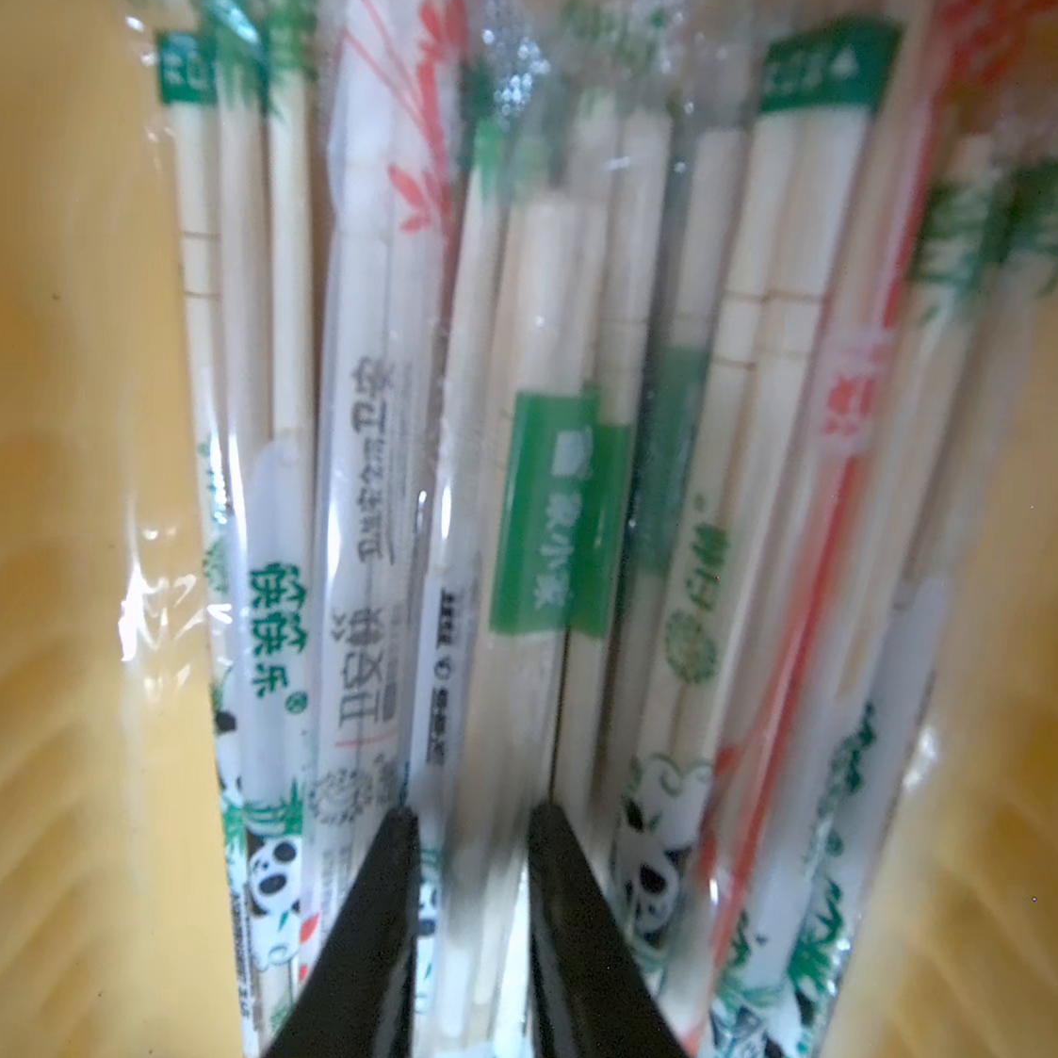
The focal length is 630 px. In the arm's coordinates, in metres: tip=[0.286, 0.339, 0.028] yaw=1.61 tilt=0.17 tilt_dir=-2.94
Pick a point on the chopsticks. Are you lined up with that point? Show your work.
Chopsticks: pixel (732, 371)
Spot straight below the gripper: (490, 850)
Error right in the image ≈ 0.025 m
Error up in the image ≈ 0.068 m
Image right, in the arm's axes = (cos(yaw), sin(yaw)) = (cos(1.61), sin(1.61)) = (-0.039, 0.999)
Image up, in the arm's axes = (-sin(yaw), cos(yaw)) = (-0.999, -0.039)
Move = error right * image right + error up * image up = 0.025 * (-0.039, 0.999) + 0.068 * (-0.999, -0.039) = (-0.069, 0.022) m
New position = tip + move = (0.286, 0.339) + (-0.069, 0.022) = (0.217, 0.361) m
Length of the move = sqrt((-0.069)^2 + 0.022^2) = 0.072 m
Lined up (within 0.02 m)? 0.072 >= 0.02, so no
